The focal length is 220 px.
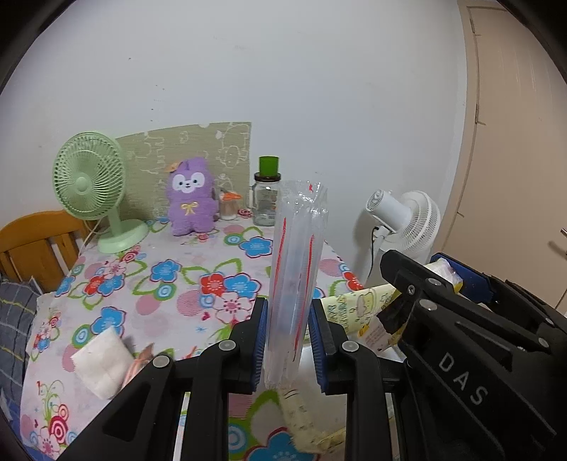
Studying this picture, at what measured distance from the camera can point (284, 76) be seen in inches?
19.98

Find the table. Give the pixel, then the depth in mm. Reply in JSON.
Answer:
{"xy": [170, 284], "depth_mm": 384}

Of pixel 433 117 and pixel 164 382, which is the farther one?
pixel 433 117

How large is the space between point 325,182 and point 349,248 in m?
0.338

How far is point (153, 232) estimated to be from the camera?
549 mm

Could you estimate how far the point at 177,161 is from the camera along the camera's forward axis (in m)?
0.561

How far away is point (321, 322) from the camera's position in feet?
0.308

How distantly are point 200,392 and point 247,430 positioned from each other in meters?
0.216

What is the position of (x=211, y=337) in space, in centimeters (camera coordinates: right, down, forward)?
(-11.3, 13.5, 29.6)

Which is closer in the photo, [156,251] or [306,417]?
[306,417]

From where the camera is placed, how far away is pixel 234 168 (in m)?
0.629

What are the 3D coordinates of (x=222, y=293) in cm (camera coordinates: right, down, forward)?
(-11.5, 8.2, 38.0)

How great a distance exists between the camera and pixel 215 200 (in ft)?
1.961

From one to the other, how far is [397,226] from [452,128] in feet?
2.265

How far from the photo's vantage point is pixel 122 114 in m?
0.413

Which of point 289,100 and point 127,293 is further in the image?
point 289,100

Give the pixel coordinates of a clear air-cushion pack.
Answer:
[296, 269]

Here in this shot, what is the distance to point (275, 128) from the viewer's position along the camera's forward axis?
598 millimetres

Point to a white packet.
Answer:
(101, 362)

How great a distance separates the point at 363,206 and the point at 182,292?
2.440ft
